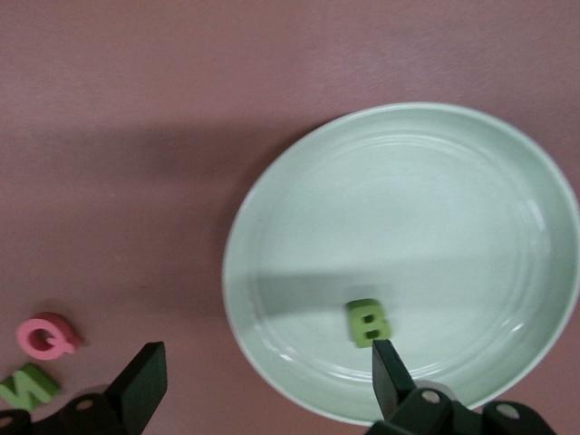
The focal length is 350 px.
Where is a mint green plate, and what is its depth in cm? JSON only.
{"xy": [423, 208], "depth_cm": 20.5}
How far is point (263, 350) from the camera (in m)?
0.215
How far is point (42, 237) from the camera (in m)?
0.221
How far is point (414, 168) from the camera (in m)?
0.198
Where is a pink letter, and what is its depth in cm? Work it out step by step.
Position in the image: (47, 337)
Edge pixels: (28, 353), (67, 322)
Size in pixels = √((67 − 28)² + (353 − 322)²) = 50 px
Real size ≈ 3.5 cm
Depth = focal length × real size ÷ size in pixels = 350 × 3.5 ÷ 50 = 24.5 cm
